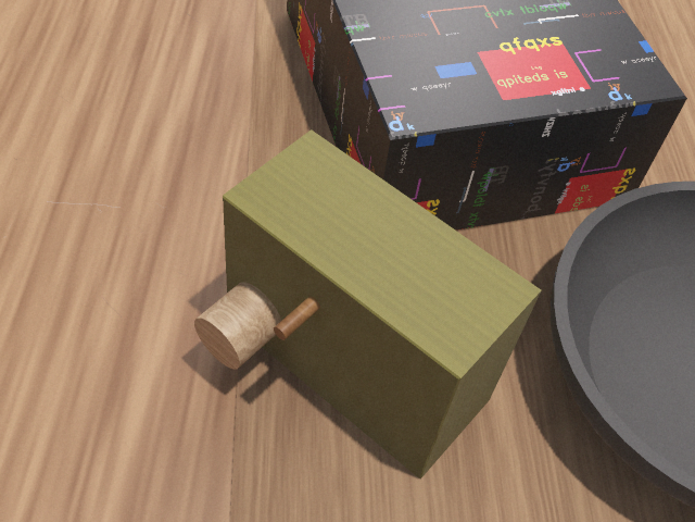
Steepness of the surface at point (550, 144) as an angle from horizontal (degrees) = 90
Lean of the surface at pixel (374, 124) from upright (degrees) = 0
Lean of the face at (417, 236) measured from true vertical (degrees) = 90
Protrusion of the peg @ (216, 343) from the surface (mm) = 20
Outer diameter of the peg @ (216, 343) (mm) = 21
